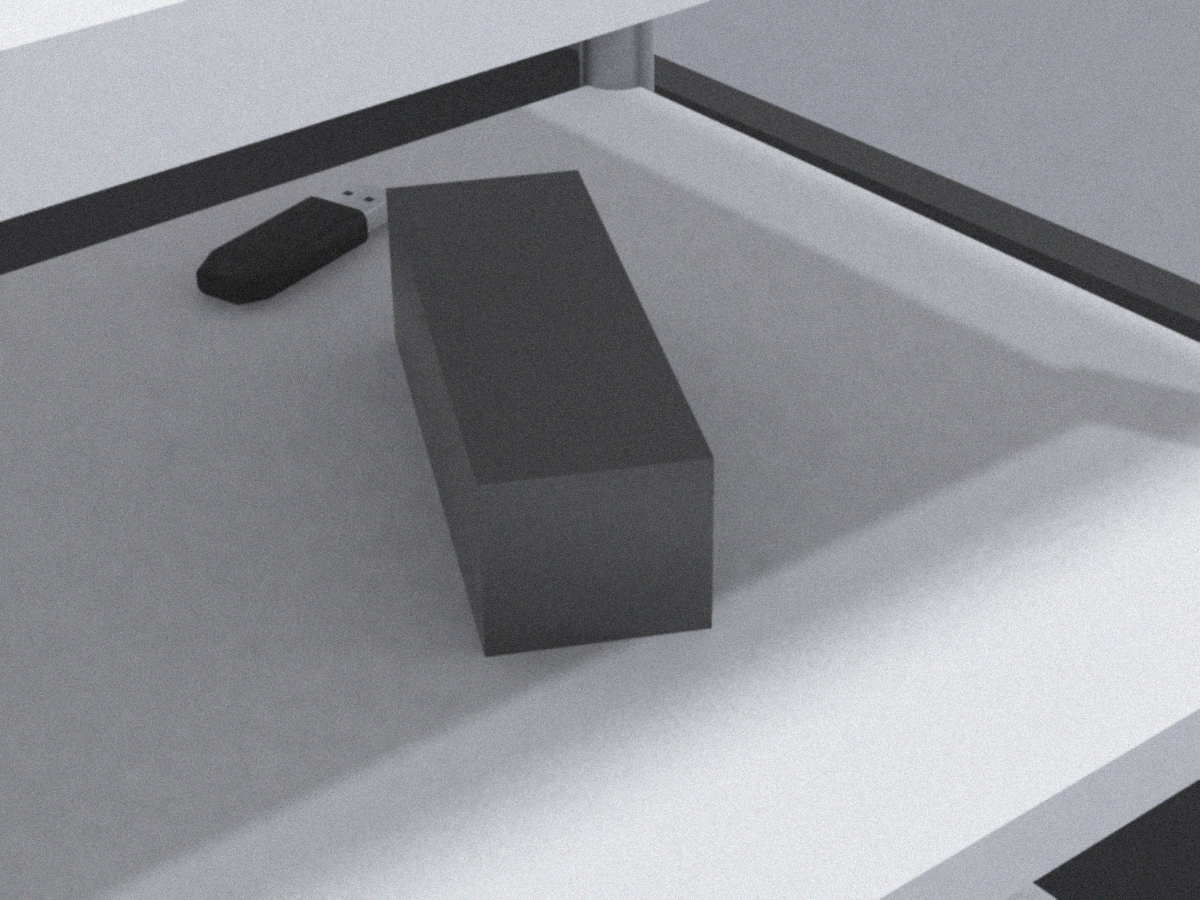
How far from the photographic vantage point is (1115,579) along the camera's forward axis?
1.247ft

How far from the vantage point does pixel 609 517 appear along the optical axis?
35.7 cm

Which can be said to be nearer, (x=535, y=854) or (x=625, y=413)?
(x=535, y=854)

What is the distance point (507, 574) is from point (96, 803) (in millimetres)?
66

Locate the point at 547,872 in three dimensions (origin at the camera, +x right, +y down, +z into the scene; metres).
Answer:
(-0.007, 0.055, 0.323)

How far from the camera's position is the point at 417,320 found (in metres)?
0.41

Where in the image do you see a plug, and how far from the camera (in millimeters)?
[292, 244], 467 millimeters

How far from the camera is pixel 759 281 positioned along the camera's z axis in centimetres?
46.8

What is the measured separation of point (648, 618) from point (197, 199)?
91.0 cm

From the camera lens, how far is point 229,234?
1.600ft

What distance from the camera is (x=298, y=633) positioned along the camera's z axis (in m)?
0.37

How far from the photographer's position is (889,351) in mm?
443

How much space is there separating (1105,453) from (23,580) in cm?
17.6

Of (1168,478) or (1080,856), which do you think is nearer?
(1168,478)

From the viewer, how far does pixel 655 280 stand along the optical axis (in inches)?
18.44

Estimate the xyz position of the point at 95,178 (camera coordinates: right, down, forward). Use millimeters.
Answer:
(-41, -22, 201)

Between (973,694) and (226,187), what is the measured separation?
904mm

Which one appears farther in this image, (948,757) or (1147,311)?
(1147,311)
